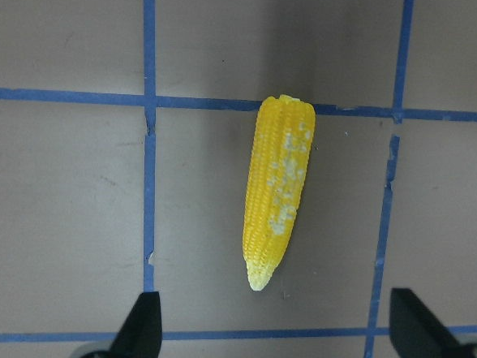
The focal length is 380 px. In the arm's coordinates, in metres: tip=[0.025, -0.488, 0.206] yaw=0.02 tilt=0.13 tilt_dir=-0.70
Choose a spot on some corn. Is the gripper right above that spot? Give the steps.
Corn: at (285, 126)
Going straight down, the gripper lands at: (234, 181)
Gap right in the image ≈ 0.041 m
Gap up in the image ≈ 0.058 m
Image right, in the arm's axes = (cos(yaw), sin(yaw)) = (cos(0.02), sin(0.02)) = (1.000, 0.020)
Image up, in the arm's axes = (-sin(yaw), cos(yaw)) = (-0.020, 1.000)
Move = gap right * image right + gap up * image up = 0.041 * (1.000, 0.020) + 0.058 * (-0.020, 1.000) = (0.040, 0.059) m
New position = tip + move = (0.025, -0.488) + (0.040, 0.059) = (0.065, -0.429) m
Length of the move = sqrt(0.040^2 + 0.059^2) = 0.071 m
Lined up (within 0.02 m)? 0.071 >= 0.02, so no
